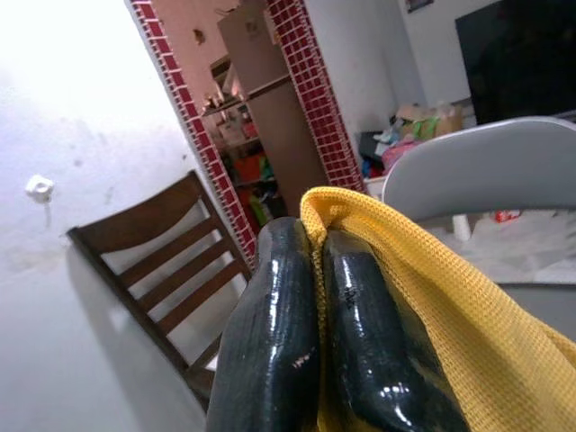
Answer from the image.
the surface at column 33, row 70 compared to the surface at column 141, row 102, nearer:
The surface at column 33, row 70
nearer to lens (the surface at column 136, row 69 / the surface at column 84, row 397):
The surface at column 84, row 397
the surface at column 102, row 185 distance from viewpoint:
0.913 m
nearest to cam (the surface at column 75, row 63|the surface at column 548, row 383):
The surface at column 548, row 383
est. distance the surface at column 141, row 102 to the surface at column 75, row 63:
0.177 m
